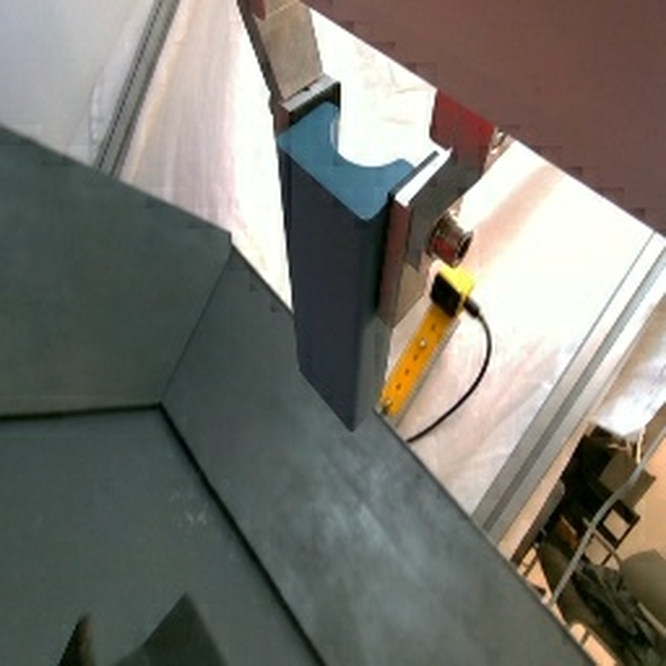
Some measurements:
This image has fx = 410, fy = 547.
**What distance is the spot at pixel (516, 68) from the camera at? Measure in centimetres. No need to be exact.**
7

**Figure out the depth difference between the spot at pixel (362, 599) and the closer spot at pixel (519, 42)
Measure in centimetres. No need to be exact.**
36

**Say which is more distant from the camera: the spot at pixel (628, 261) or the spot at pixel (243, 602).**
spot at pixel (628, 261)

